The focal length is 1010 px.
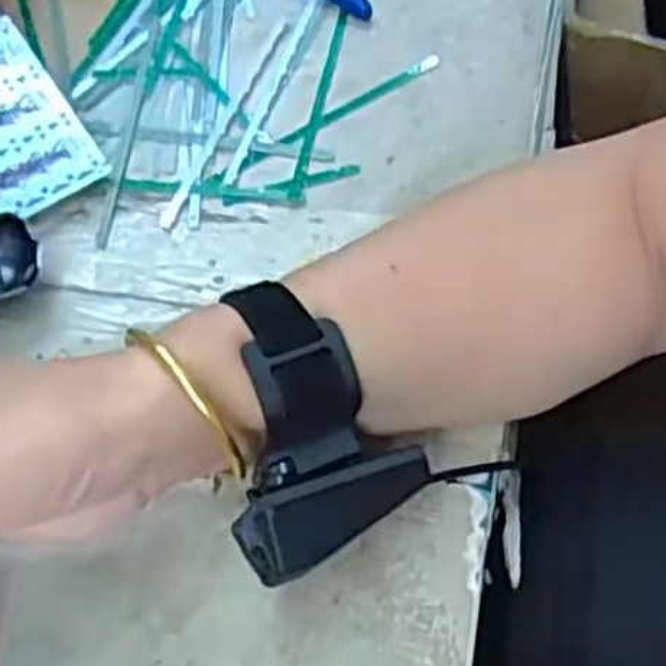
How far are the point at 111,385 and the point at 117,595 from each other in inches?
4.35

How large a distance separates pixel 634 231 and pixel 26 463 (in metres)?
0.228

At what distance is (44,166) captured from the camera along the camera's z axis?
17.96 inches

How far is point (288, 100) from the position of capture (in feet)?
1.569

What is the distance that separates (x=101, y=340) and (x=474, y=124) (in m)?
0.193

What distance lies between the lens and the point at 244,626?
0.372 metres

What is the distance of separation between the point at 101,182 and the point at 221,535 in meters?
0.176

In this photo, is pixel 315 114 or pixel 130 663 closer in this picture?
pixel 130 663

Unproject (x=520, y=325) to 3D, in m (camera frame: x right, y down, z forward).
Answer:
(0.070, -0.002, 0.373)

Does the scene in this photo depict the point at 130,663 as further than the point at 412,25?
No

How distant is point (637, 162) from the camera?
14.93 inches

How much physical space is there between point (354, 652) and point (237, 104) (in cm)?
25.8

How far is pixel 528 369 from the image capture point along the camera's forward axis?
1.258ft

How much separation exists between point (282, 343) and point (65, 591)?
0.136m

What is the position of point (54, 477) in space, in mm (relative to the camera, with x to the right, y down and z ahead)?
(-83, 43, 297)

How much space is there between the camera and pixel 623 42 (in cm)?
48.8

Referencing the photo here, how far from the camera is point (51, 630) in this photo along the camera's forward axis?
37.2 cm

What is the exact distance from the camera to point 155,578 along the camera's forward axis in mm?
381

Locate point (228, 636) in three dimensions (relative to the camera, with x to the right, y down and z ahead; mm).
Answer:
(-39, 114, 370)

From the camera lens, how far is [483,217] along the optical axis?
1.200 feet

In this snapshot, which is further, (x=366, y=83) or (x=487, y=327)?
(x=366, y=83)
